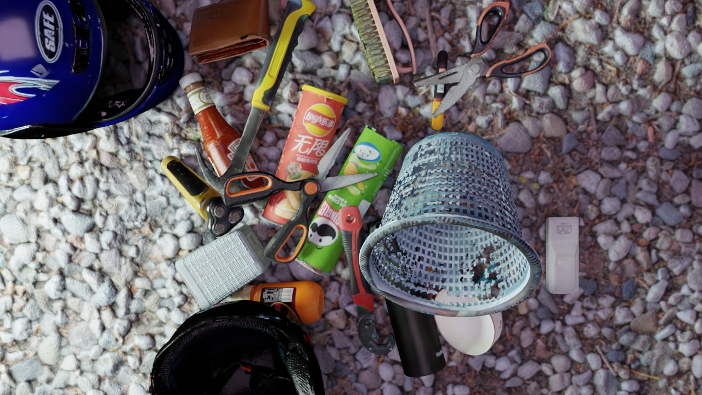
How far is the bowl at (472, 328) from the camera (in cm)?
78.5
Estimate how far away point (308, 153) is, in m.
0.740
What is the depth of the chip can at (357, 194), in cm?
78.1
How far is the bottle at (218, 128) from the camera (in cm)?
78.4
